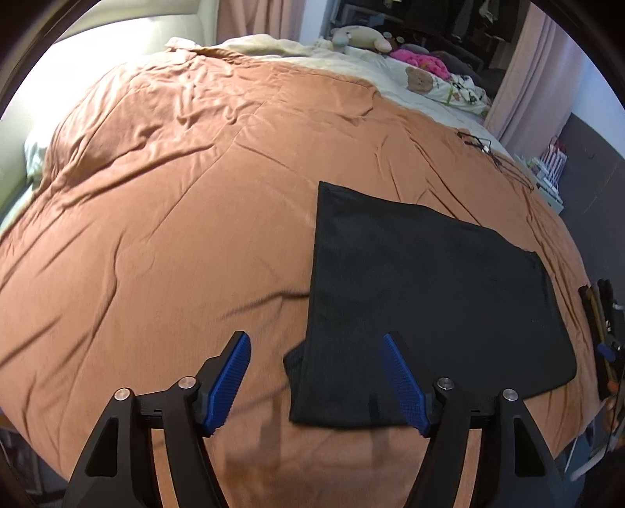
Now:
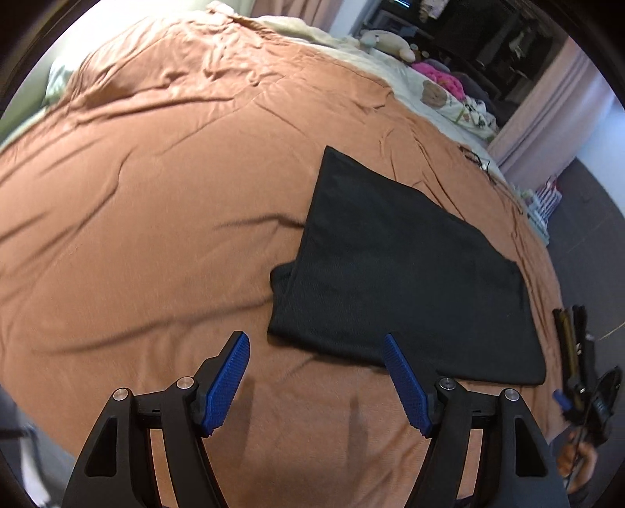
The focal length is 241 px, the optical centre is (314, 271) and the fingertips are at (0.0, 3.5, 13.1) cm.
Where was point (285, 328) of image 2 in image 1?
[306, 413]
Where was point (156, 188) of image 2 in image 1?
[153, 280]
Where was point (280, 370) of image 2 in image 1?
[306, 448]
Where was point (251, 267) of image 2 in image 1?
[263, 354]
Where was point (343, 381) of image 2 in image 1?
[367, 444]
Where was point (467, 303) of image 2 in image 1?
[489, 326]
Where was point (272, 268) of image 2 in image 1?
[285, 352]
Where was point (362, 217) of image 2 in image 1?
[368, 266]
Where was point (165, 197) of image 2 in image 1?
[164, 289]
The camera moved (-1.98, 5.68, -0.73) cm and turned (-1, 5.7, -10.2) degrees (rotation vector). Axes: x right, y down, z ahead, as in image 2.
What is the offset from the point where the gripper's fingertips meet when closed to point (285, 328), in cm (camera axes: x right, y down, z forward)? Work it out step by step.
Same point in image 1: (306, 413)
Lens distortion: too large to triangulate
Depth ≈ 16.2 cm
Right of the camera ≈ -2.0 cm
Down from the camera ≈ 4.0 cm
Offset = (right, down, depth) - fingertips = (-2.0, 4.0, 16.2) - (0.0, 3.5, 13.1) = (-2.0, 0.5, 3.1) cm
Would the fingertips close on that exact spot? no
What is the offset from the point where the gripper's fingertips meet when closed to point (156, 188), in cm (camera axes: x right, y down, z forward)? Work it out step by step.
Same point in image 1: (153, 280)
Lens distortion: too large to triangulate
Depth ≈ 18.7 cm
Right of the camera ≈ -15.4 cm
Down from the camera ≈ -8.0 cm
Offset = (right, down, depth) - fingertips = (-15.4, -8.0, 18.7) - (0.0, 3.5, 13.1) = (-15.4, -11.5, 5.6) cm
Would the fingertips close on that exact spot? no
